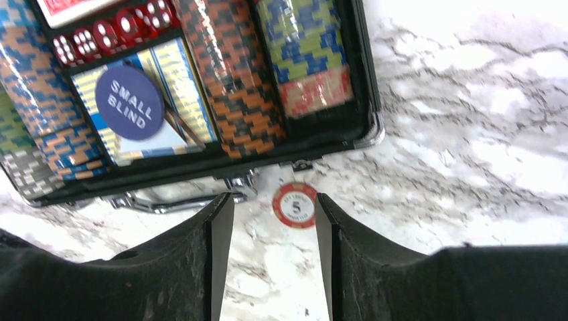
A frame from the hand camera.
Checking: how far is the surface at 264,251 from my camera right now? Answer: Depth: 252 millimetres.
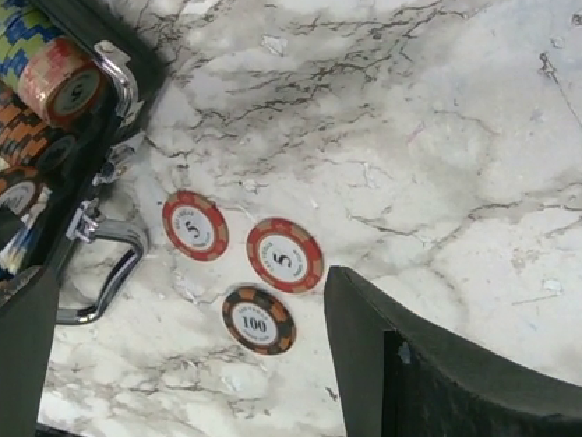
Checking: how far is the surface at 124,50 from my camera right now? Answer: Depth: 249 millimetres.
